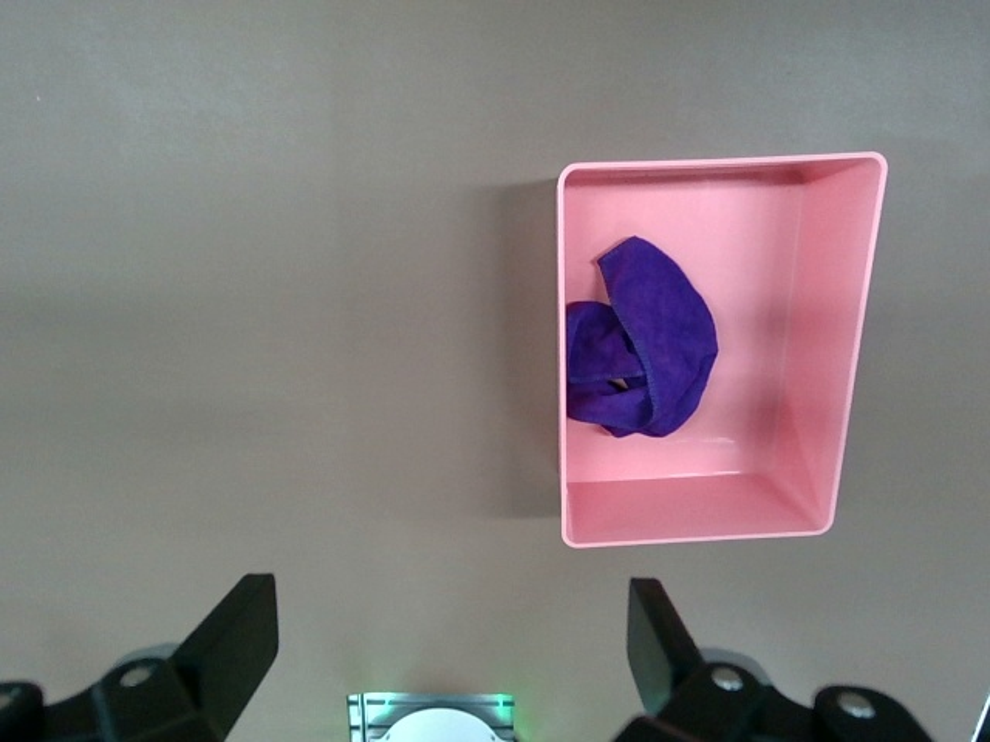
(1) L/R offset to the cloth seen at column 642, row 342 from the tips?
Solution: right 139 mm
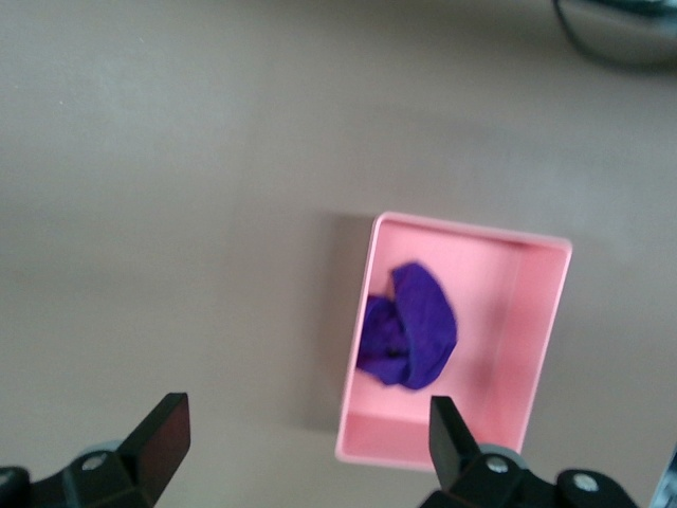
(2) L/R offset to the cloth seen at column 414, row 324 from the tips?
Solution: right 113 mm
